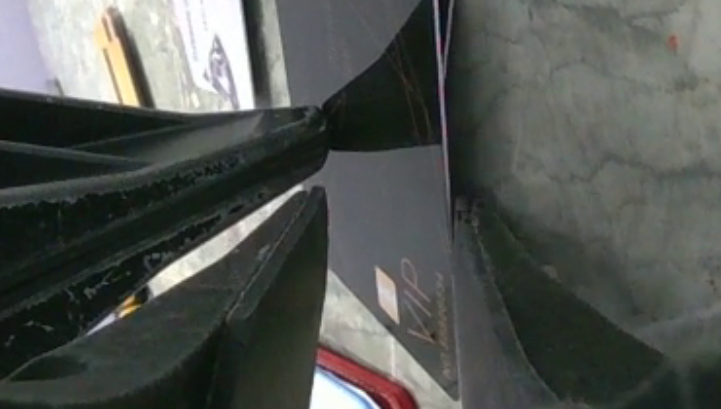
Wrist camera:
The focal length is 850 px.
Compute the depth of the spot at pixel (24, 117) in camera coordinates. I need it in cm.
Depth: 18.3 cm.
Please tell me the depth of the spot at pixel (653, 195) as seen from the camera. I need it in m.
Approximately 0.109 m.
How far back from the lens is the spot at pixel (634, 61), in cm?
Roughly 10.3 cm from the viewpoint.
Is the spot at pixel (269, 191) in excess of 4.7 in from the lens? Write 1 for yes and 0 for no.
1
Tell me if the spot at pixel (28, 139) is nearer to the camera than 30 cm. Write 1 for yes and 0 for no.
1
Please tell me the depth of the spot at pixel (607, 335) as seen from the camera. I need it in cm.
8.4 cm.
